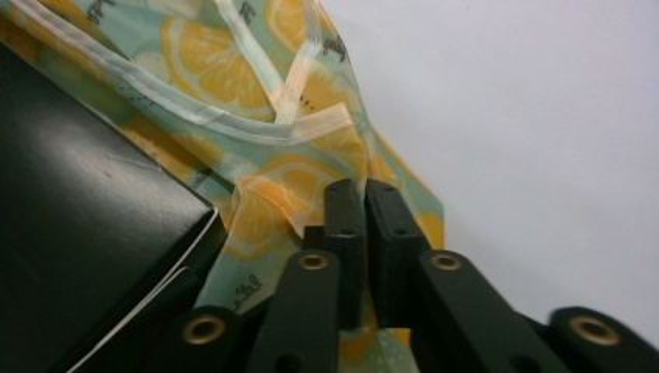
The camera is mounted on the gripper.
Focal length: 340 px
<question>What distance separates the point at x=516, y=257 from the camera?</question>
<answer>5.3 inches</answer>
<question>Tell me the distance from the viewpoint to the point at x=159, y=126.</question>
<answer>5.1 inches</answer>
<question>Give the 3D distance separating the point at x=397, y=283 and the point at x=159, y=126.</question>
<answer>4.2 inches</answer>
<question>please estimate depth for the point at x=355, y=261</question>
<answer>3.1 inches</answer>
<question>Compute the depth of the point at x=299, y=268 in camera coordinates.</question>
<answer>2.7 inches</answer>
